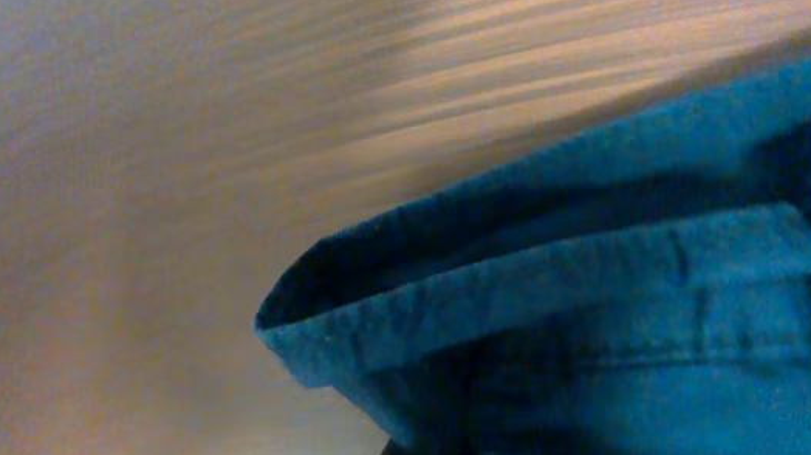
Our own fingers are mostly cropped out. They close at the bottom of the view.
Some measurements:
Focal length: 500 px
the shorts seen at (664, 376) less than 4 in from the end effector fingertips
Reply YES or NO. YES
